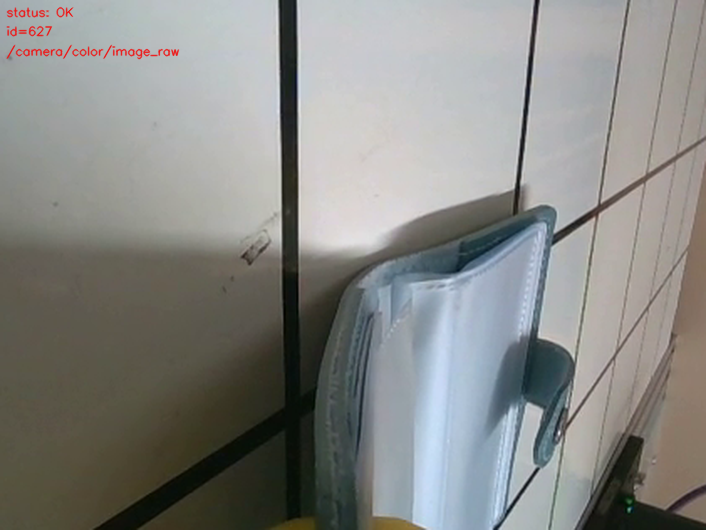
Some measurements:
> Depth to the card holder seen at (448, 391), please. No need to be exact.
6 inches
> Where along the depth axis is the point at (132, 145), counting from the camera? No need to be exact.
3 inches
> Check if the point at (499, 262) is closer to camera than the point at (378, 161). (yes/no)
No
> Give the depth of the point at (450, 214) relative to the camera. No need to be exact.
6 inches
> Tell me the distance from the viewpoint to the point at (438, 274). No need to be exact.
5 inches
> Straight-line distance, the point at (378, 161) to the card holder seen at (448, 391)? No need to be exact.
2 inches
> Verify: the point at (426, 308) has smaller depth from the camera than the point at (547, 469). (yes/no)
Yes
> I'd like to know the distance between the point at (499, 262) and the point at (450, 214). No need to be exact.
1 inch
